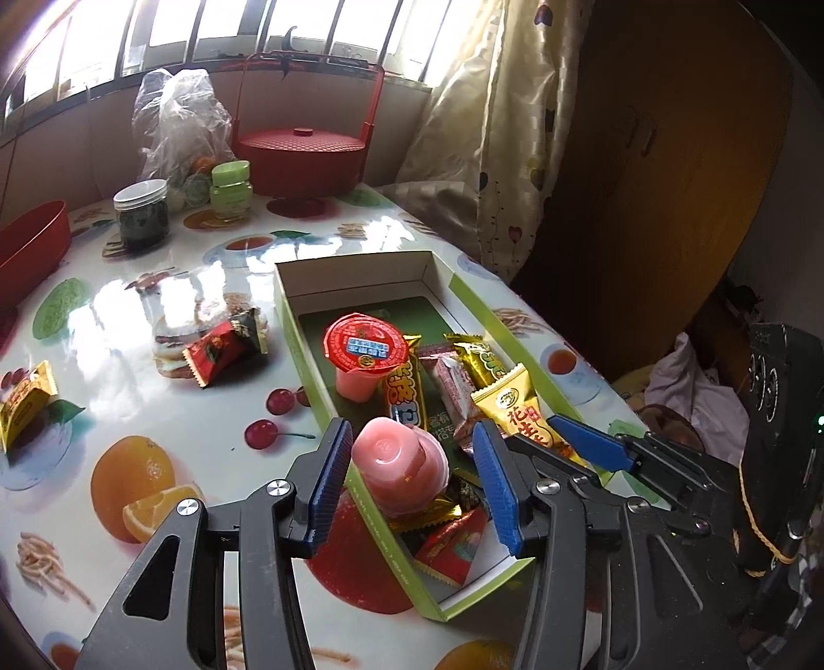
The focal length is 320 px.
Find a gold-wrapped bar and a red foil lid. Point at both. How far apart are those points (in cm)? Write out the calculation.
Gold-wrapped bar: at (407, 392), depth ≈ 18.4 cm
Red foil lid: at (363, 356), depth ≈ 16.8 cm
Gap in the image plane ≈ 3.2 cm
Depth gap = 18.4 − 16.8 = 1.6 cm
Total distance = √(gap in the image plane² + depth gap²) = √(3.2² + 1.6²) = 3.6 cm
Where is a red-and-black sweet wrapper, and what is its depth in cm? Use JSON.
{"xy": [222, 351], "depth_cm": 17.8}
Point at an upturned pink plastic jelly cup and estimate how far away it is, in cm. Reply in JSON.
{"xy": [399, 472], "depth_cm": 12.3}
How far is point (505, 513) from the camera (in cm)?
7.3
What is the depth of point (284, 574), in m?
0.048
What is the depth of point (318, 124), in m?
0.517
